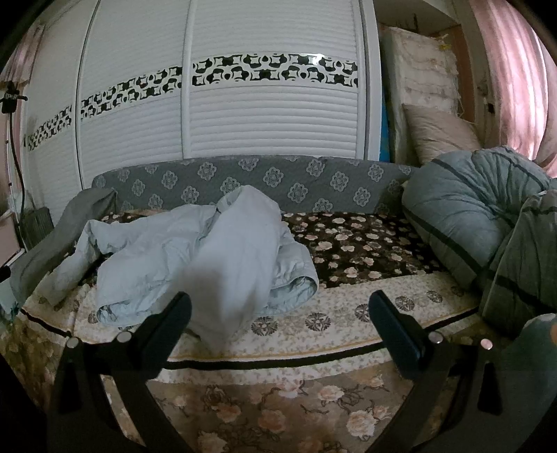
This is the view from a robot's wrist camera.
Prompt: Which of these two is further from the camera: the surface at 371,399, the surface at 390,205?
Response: the surface at 390,205

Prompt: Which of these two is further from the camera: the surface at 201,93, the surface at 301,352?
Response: the surface at 201,93

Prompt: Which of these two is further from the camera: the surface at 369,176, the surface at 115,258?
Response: the surface at 369,176

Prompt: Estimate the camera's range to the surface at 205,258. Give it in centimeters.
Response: 33.2 cm

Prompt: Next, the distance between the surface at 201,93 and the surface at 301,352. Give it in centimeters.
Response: 119.3 cm

